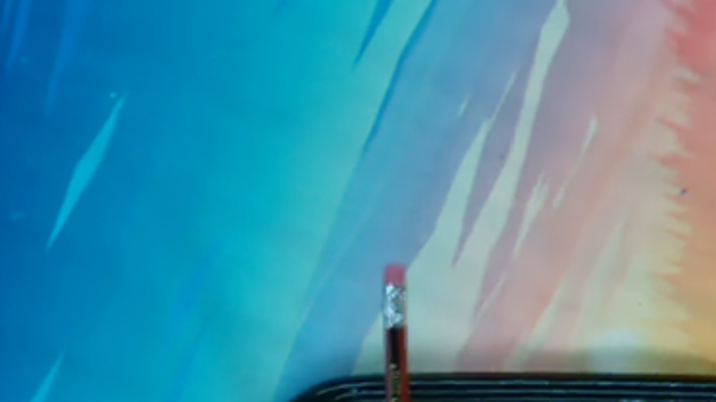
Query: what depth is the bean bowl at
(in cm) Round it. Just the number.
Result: Not in view.
Query: Between the spot at 0,116 and the pencil at 393,367, what's the distance in cm? Round it. Just the number.
Result: 18
